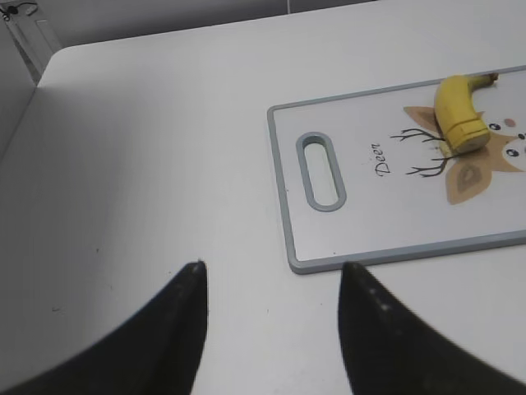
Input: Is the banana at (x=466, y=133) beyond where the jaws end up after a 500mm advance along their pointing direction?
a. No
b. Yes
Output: a.
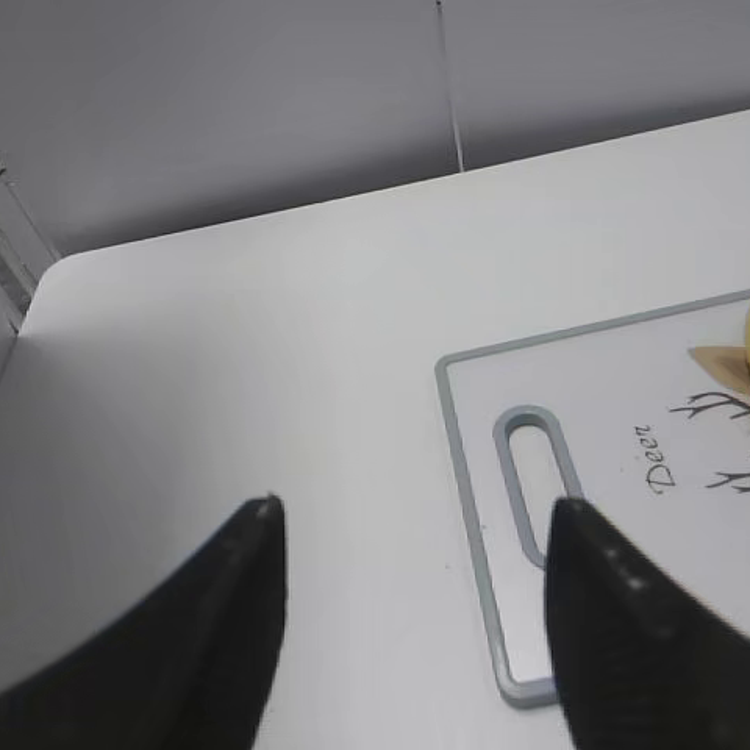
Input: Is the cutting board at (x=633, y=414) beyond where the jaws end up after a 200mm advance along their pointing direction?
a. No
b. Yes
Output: b.
